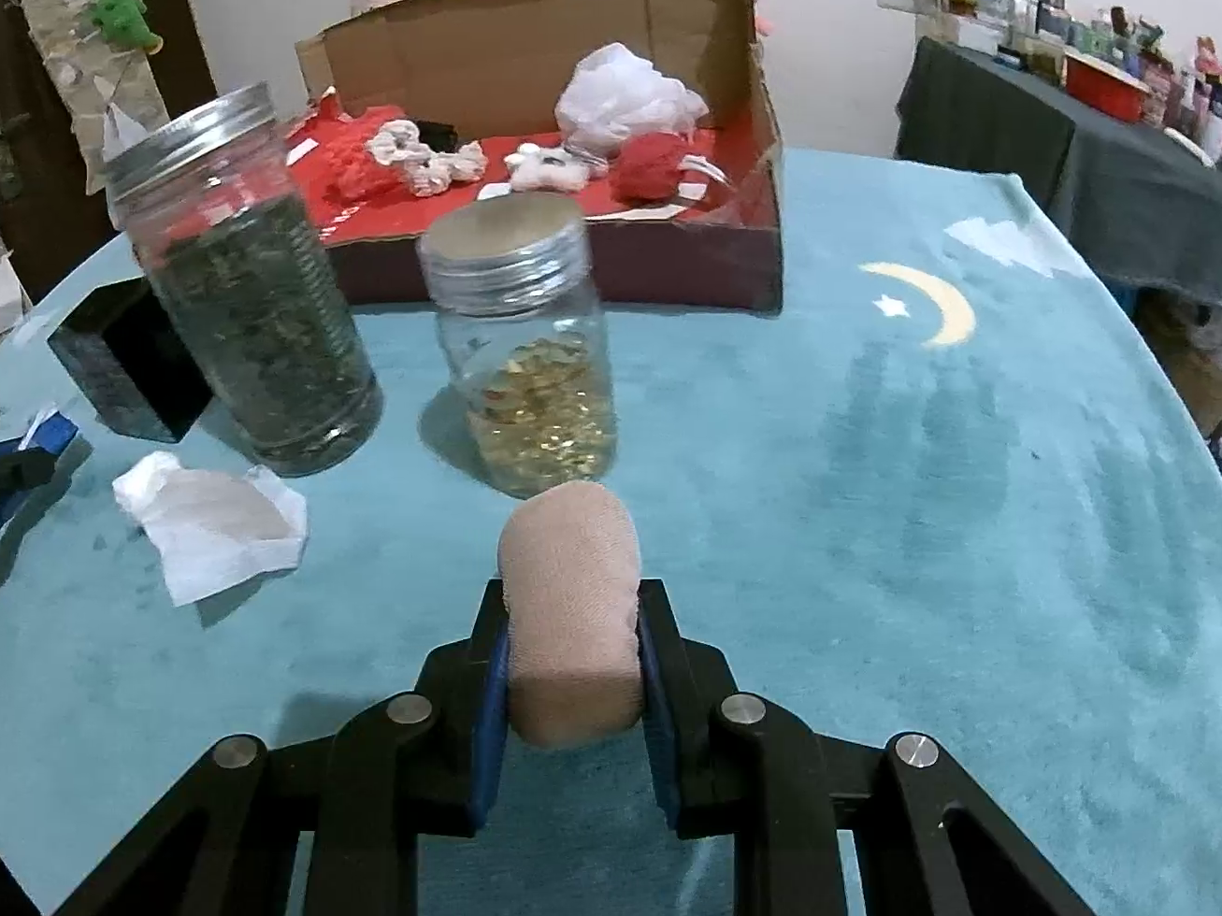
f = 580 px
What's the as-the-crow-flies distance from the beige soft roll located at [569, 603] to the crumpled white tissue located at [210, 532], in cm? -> 11.7 centimeters
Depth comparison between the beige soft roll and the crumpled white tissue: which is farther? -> the crumpled white tissue
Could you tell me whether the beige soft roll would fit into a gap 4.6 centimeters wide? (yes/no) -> yes
